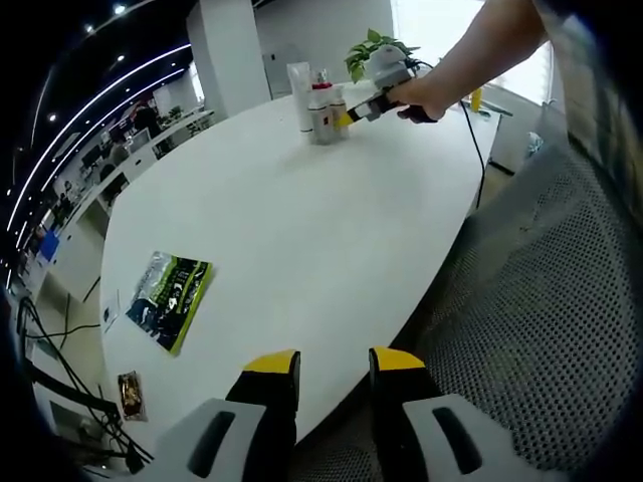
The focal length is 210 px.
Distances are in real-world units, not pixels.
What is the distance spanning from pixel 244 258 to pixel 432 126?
55.9 cm

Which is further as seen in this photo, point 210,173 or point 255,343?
point 210,173

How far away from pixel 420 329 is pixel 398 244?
0.299 ft

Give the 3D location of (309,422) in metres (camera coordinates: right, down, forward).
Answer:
(-0.016, 0.126, 0.122)

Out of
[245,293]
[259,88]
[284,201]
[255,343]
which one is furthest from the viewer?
[259,88]

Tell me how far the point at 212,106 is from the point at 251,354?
3.139 metres

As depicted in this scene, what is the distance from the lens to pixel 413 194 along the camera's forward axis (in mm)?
266

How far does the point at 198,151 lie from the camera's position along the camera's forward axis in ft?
1.825

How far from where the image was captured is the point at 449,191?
265 millimetres

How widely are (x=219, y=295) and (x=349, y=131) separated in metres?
0.440

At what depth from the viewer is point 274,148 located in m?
0.421

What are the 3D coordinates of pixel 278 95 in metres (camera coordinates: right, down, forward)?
(-0.888, -2.644, 2.755)

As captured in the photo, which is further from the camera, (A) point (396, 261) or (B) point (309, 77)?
(B) point (309, 77)

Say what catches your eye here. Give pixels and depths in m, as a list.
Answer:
- green packet [169,298]: 0.201 m
- bottle group [319,102]: 0.332 m

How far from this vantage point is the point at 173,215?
1.050ft

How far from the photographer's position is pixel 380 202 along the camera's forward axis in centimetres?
26.0

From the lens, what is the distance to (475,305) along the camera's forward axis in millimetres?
138

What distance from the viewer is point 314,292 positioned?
0.192 meters
